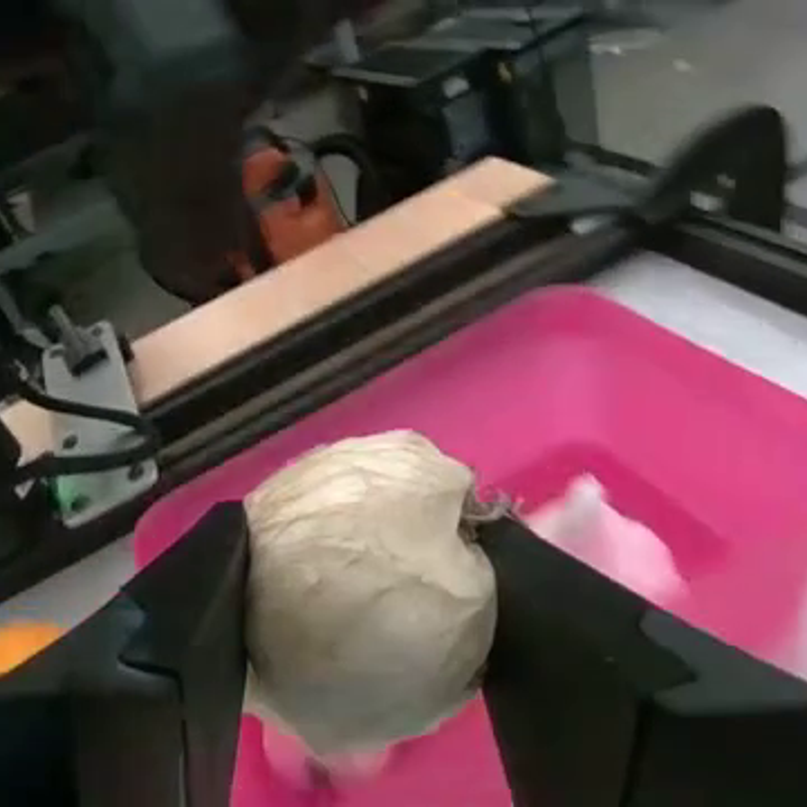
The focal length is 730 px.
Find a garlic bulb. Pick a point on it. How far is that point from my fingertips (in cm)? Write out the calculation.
Where the fingertips would meet: pixel (371, 531), depth: about 10.9 cm
Garlic bulb: pixel (373, 579), depth: about 8.4 cm
Forward = object depth - fingertip depth = 8.4 - 10.9 = -2.5 cm
Right of the fingertips: about -0.2 cm
Down from the fingertips: about 0.1 cm
Total distance = sqrt(forward^2 + right^2 + down^2) = sqrt((-2.5)^2 + (-0.2)^2 + 0.1^2) = 2.5 cm
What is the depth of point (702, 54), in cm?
253.2
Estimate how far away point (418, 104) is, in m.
1.78
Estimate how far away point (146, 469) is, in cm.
35.6
